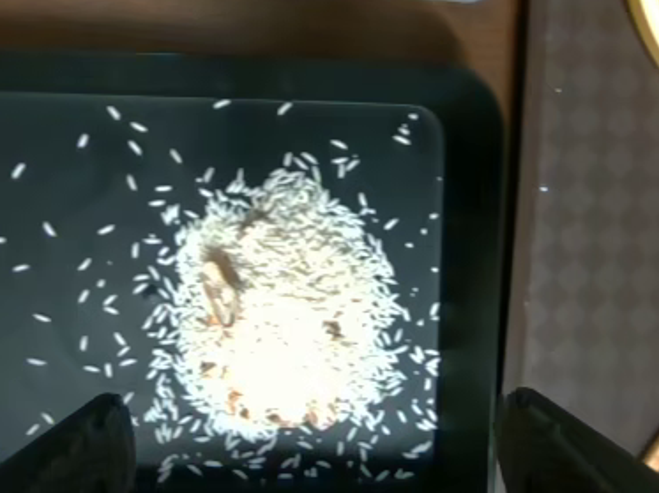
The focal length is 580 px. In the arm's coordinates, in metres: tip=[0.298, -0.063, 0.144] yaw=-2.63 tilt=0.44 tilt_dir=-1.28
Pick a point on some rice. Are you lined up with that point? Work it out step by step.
Rice: pixel (278, 315)
Where the gripper would land: (271, 289)
Offset right in the image ~ 0.003 m
Offset up in the image ~ -0.011 m
Image right, in the arm's axes = (cos(yaw), sin(yaw)) = (cos(-2.63), sin(-2.63)) = (-0.872, -0.490)
Image up, in the arm's axes = (-sin(yaw), cos(yaw)) = (0.490, -0.872)
Move = offset right * image right + offset up * image up = 0.003 * (-0.872, -0.490) + (-0.011) * (0.490, -0.872) = (-0.008, 0.008) m
Target = tip + move = (0.298, -0.063) + (-0.008, 0.008) = (0.290, -0.055) m
Length of the move = sqrt((-0.008)**2 + 0.008**2) = 0.011 m
Lined up (within 0.02 m)? 0.011 < 0.02, so yes
